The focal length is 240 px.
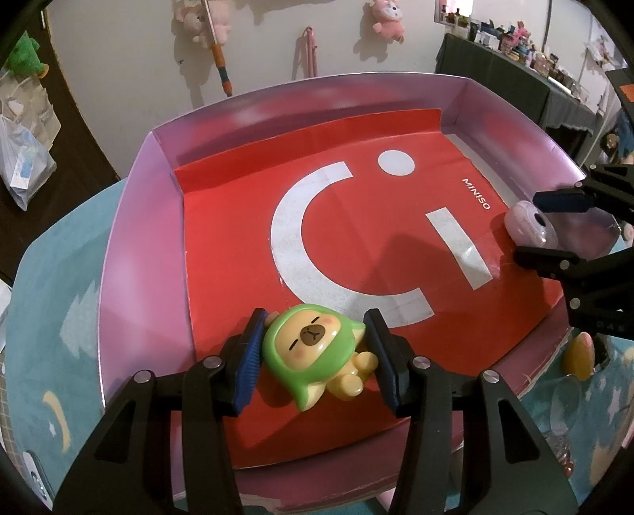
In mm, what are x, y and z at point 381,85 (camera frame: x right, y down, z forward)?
(58, -146, 171)

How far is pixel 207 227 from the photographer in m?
0.17

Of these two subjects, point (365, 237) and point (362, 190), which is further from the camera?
point (362, 190)

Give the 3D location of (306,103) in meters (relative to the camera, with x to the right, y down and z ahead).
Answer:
(-0.006, -0.119, 0.169)

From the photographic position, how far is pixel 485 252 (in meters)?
0.14

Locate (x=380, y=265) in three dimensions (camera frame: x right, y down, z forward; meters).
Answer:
(0.040, 0.008, 0.145)

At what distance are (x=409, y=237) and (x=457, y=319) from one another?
6.2 centimetres

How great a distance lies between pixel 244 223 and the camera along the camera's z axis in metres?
0.17

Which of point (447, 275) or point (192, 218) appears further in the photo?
point (192, 218)

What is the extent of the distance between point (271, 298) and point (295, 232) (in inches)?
1.87

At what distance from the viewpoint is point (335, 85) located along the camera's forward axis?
0.533 ft

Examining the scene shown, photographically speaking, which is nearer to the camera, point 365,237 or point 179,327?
point 179,327

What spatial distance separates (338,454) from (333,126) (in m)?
0.22

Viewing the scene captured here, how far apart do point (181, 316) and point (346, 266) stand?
0.10m

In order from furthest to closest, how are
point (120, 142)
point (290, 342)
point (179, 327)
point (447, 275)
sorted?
point (120, 142) > point (447, 275) > point (179, 327) > point (290, 342)

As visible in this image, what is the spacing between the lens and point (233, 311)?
13.3 centimetres

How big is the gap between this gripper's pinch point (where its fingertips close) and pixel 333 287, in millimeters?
21

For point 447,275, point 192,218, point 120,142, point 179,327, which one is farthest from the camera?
point 120,142

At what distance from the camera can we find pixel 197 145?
0.16m

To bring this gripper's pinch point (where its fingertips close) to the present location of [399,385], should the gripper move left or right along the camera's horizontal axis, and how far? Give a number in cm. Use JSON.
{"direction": "right", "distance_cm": 2.7}

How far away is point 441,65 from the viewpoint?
0.92 meters

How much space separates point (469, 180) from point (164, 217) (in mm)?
243

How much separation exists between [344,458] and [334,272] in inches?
4.20

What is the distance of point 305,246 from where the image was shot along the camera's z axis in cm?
15.5

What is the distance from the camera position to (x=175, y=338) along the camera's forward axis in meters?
0.11

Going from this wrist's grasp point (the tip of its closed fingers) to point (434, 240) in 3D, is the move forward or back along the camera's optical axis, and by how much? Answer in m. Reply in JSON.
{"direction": "forward", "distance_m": 0.021}

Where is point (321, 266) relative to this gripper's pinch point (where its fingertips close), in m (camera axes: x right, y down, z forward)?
(0.004, -0.027, 0.017)
